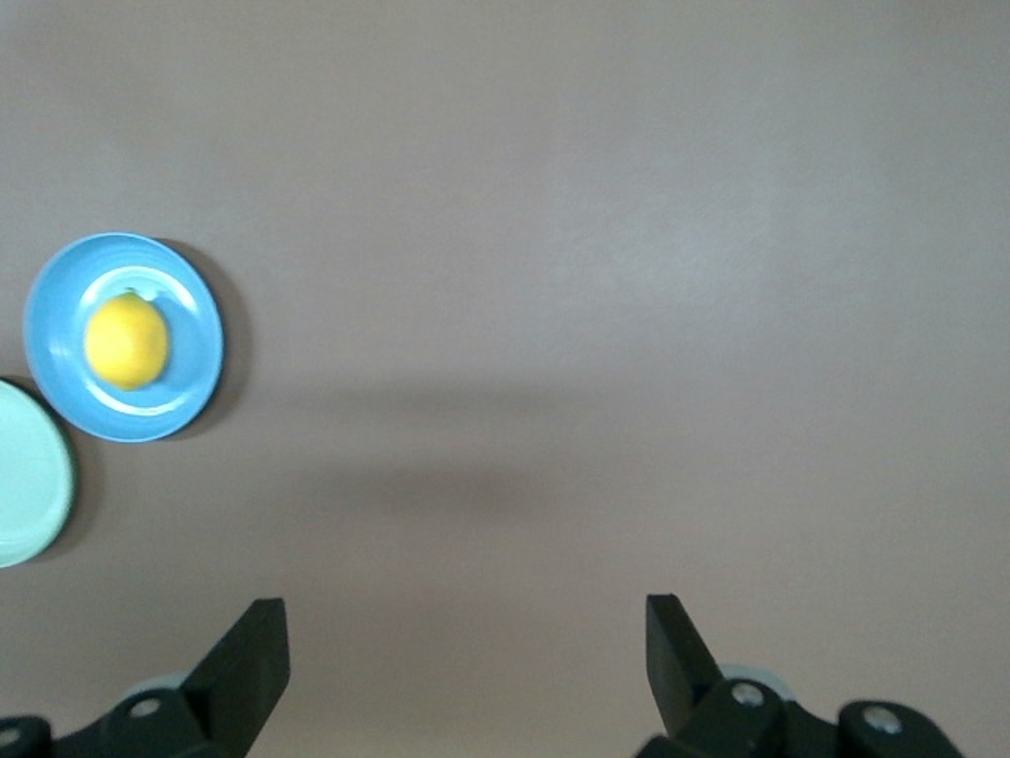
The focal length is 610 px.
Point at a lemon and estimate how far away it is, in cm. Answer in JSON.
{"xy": [128, 332], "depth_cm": 53.4}
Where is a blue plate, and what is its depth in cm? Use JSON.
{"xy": [103, 267], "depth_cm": 57.8}
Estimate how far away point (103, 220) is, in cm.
58.6
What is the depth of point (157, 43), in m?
0.56
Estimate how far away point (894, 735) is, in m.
0.09
